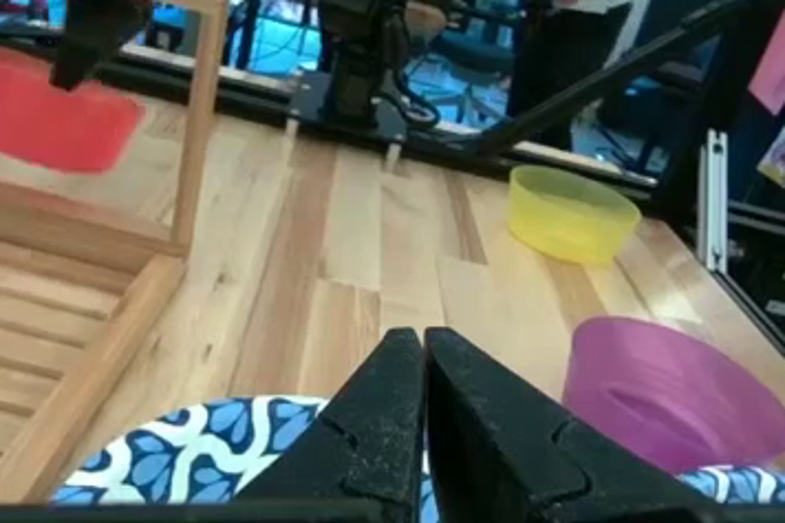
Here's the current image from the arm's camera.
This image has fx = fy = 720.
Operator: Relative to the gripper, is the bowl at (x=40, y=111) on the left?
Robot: Yes
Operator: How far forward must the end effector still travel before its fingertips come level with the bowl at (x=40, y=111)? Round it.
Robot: About 0.33 m
